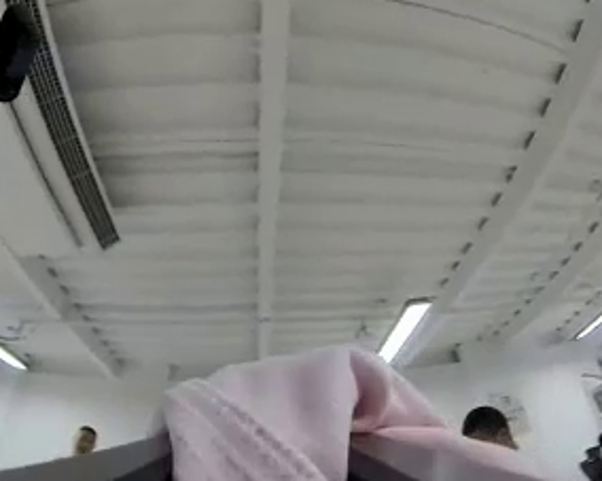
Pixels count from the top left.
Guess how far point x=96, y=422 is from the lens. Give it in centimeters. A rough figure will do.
303 centimeters
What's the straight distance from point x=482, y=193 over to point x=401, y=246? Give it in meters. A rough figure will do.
0.73 meters
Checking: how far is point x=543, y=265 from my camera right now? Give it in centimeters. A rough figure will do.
308 centimeters
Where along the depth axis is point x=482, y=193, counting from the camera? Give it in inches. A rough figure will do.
88 inches
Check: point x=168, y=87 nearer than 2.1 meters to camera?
yes
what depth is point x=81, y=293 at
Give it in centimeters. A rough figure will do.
250 centimeters
